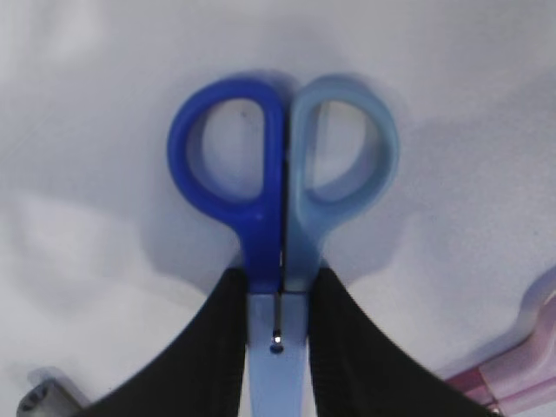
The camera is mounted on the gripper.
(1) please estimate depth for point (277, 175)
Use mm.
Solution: 98 millimetres
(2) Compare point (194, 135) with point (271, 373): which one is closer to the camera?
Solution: point (194, 135)
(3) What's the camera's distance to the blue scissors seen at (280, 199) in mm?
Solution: 101 millimetres
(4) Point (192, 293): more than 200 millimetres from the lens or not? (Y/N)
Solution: N
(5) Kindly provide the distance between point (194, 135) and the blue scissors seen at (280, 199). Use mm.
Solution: 25 millimetres
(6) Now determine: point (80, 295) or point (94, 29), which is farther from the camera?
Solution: point (80, 295)
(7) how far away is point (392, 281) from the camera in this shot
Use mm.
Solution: 120 millimetres
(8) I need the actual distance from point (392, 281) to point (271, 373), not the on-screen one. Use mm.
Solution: 44 millimetres
